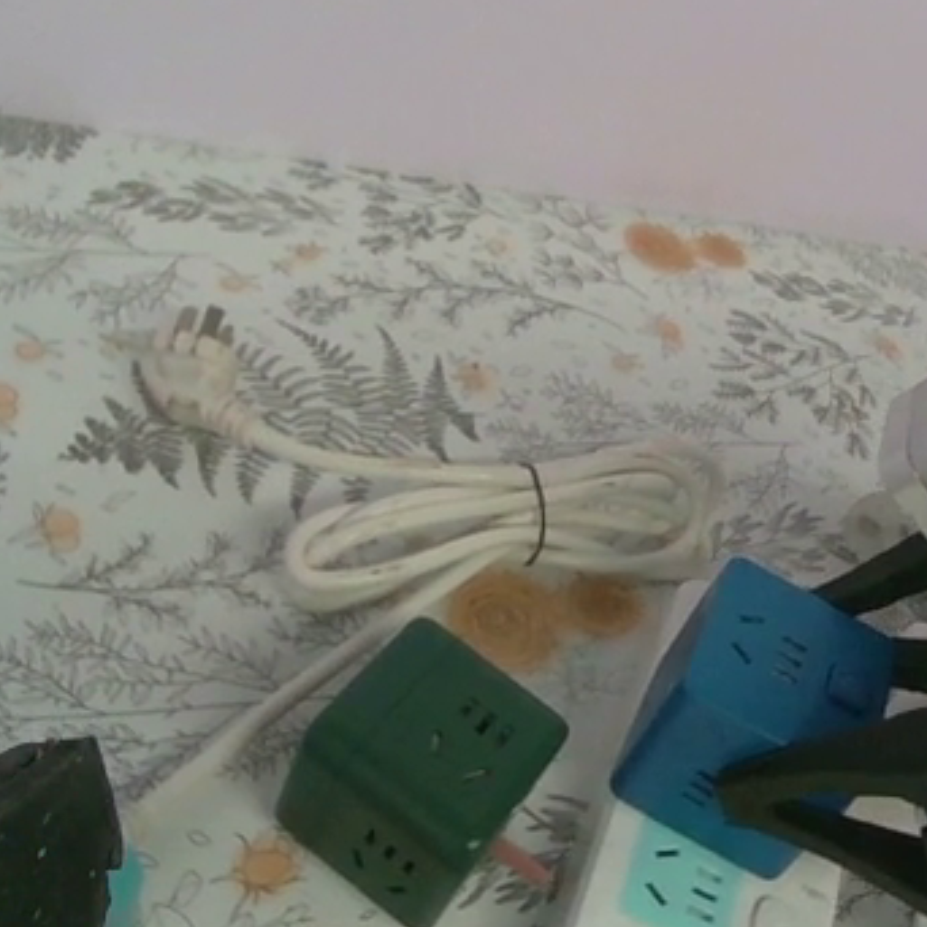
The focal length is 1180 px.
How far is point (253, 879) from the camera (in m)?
0.330
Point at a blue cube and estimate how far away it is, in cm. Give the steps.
Location: (773, 670)
Edges: (685, 835), (822, 601)
Size in pixels = sqrt((822 - 685)^2 + (835 - 601)^2) = 271 px
Real size ≈ 8.1 cm
Distance = focal length * real size / size in pixels = 1180 * 8.1 / 271 = 35.3 cm
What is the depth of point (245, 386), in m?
0.457
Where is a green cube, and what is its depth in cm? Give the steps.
Location: (429, 746)
Edges: (336, 872), (491, 666)
Size in pixels = sqrt((491 - 336)^2 + (872 - 666)^2) = 258 px
Real size ≈ 7.1 cm
Distance = focal length * real size / size in pixels = 1180 * 7.1 / 258 = 32.5 cm
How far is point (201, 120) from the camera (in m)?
0.546
